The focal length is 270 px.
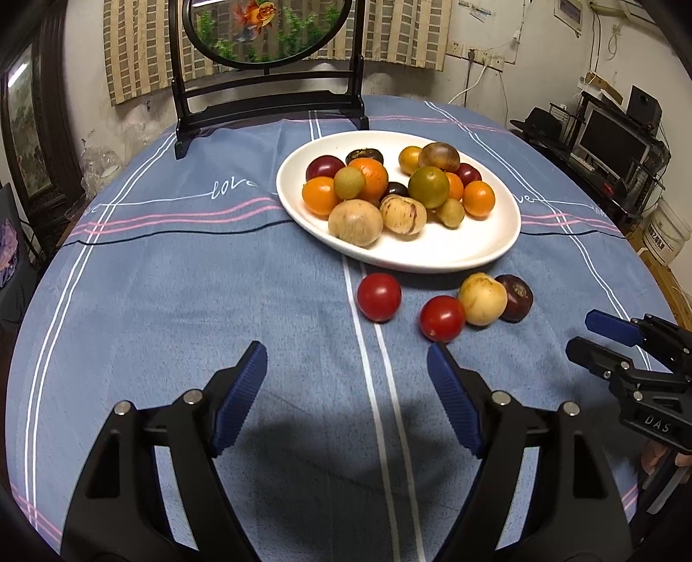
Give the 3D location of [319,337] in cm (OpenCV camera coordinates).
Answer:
(-1.7, 4.1, 17.1)

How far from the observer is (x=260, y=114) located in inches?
16.67

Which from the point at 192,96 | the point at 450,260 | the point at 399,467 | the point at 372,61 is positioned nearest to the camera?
the point at 399,467

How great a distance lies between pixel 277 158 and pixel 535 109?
4.350 feet

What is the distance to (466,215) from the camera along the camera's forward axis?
0.262m

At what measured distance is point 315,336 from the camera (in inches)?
6.76

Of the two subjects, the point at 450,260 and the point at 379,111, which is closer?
the point at 450,260

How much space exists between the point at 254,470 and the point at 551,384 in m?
0.211

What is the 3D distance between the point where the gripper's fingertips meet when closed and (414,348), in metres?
0.061

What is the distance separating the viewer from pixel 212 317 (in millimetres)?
174

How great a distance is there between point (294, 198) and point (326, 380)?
16.8cm

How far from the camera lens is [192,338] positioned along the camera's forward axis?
162mm

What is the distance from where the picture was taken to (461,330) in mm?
163

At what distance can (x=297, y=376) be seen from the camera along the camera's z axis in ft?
0.503

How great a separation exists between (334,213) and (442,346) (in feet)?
0.445

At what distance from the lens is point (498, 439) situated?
5.3cm

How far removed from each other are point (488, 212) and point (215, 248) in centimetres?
27.3

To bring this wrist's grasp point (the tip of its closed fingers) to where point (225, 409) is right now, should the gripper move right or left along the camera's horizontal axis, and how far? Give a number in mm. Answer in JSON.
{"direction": "left", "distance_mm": 37}

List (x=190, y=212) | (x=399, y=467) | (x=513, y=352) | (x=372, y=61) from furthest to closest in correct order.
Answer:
(x=372, y=61)
(x=190, y=212)
(x=513, y=352)
(x=399, y=467)

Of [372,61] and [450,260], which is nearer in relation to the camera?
[450,260]

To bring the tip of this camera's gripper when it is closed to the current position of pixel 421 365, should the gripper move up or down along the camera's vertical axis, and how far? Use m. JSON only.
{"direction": "down", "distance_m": 0.024}

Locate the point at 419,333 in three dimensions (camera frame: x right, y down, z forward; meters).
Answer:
(0.051, 0.041, 0.177)

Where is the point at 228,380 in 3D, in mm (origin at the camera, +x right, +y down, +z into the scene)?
(-41, 37, 81)

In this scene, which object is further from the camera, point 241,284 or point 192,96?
point 192,96

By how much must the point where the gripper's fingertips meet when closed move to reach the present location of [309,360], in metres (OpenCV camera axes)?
(-0.023, 0.019, 0.030)

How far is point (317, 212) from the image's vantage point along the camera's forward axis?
0.234 meters

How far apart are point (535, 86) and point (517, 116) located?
24.6 centimetres
